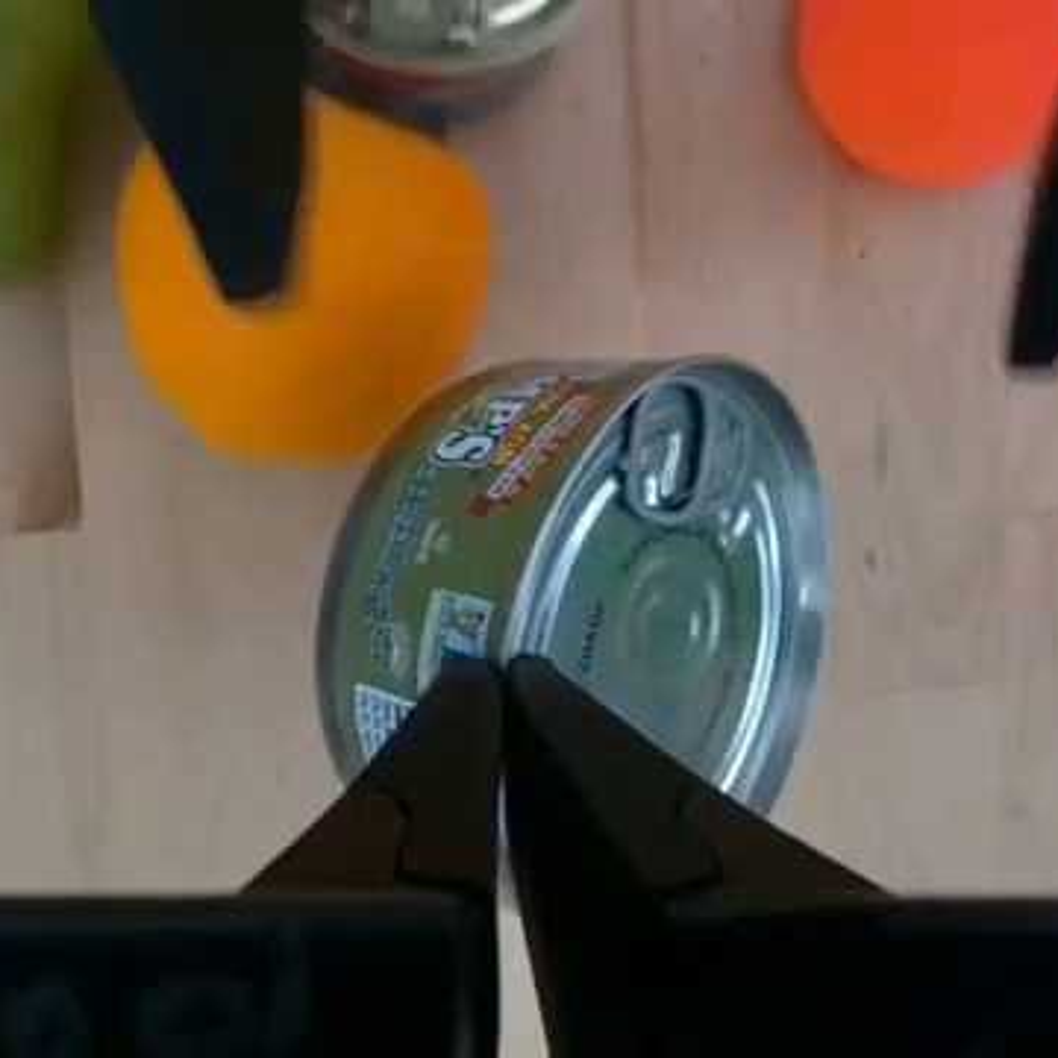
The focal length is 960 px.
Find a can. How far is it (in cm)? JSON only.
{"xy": [586, 518], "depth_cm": 11.4}
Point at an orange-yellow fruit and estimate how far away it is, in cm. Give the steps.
Pixel: (292, 377)
Edge pixels: (129, 337), (489, 228)
Size in pixels = sqrt((489 - 129)^2 + (337 - 228)^2) = 376 px
True size ≈ 7.1 cm
Depth = focal length * true size / size in pixels = 960 * 7.1 / 376 = 18.1 cm
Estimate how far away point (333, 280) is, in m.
0.164
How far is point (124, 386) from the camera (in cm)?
22.4
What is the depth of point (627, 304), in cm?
23.4
